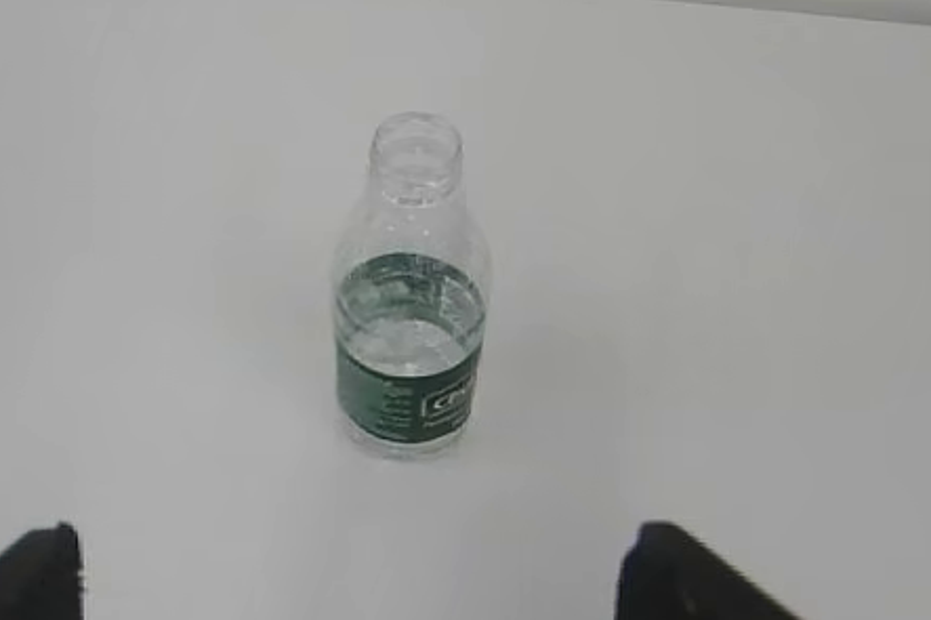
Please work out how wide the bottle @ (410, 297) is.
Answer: Around 5.6 centimetres across.
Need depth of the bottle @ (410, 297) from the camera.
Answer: I'd estimate 36.6 centimetres.
